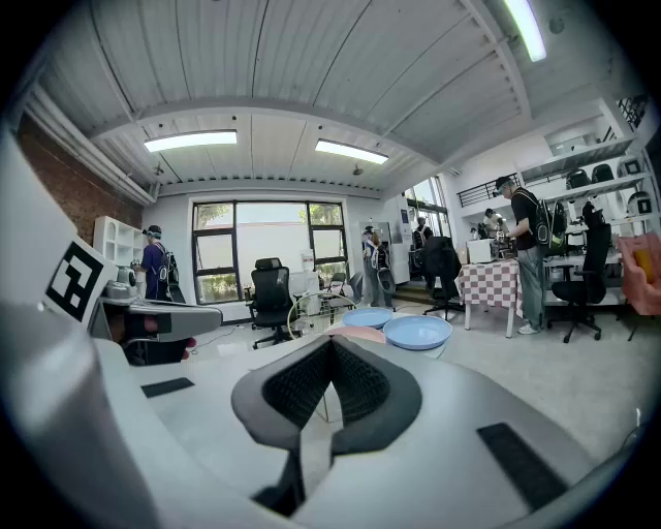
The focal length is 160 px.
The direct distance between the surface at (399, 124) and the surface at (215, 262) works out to 4.02 m.
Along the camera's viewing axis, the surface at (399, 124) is 1.69 m out.
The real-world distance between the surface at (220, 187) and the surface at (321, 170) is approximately 2.00 m.
